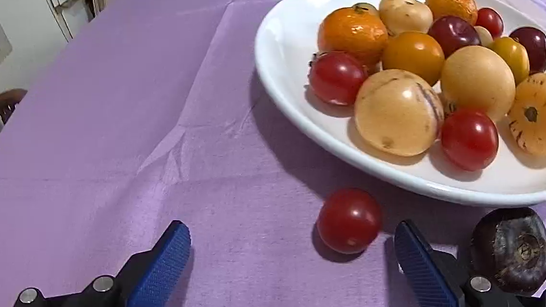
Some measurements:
Prompt: An arm moving in from the image's right side grabs the first object it reaches horizontally. Which is it, the red tomato near (x=335, y=76) or the dark purple fruit near (x=511, y=242)?
Response: The dark purple fruit.

Prompt: Taking error as where the robot ended minus where it should be, in image x increasing rightward: if it should be at the dark purple fruit near (x=511, y=242) but ended at the red tomato near (x=335, y=76), is the error negative or positive?
Response: Negative.

